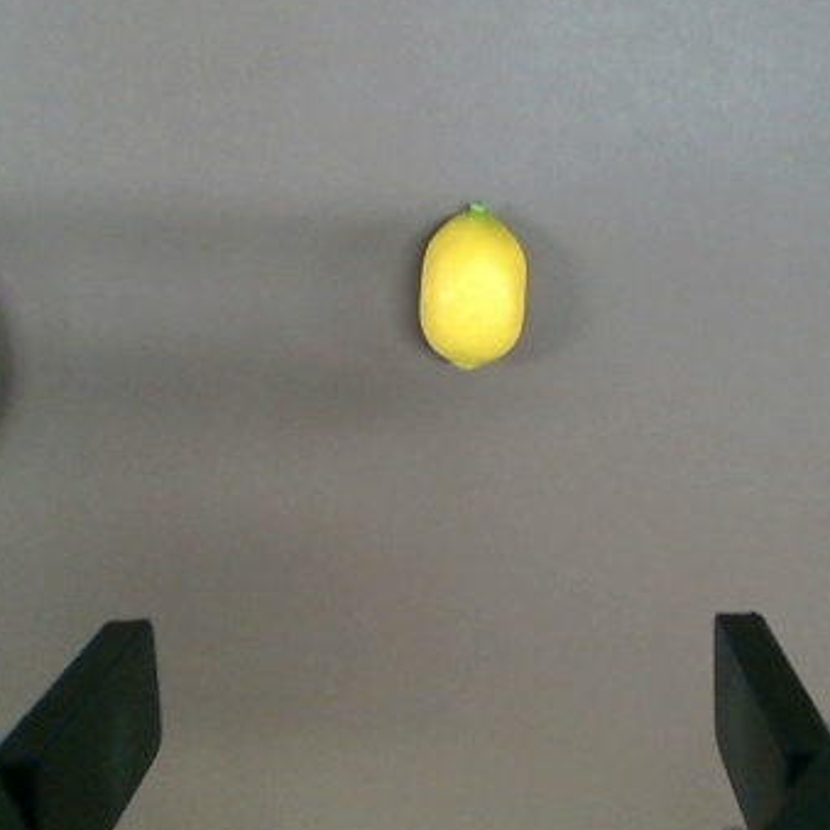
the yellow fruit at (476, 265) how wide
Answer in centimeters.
5.7
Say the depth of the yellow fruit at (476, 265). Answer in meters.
0.512
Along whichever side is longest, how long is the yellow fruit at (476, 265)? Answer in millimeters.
90
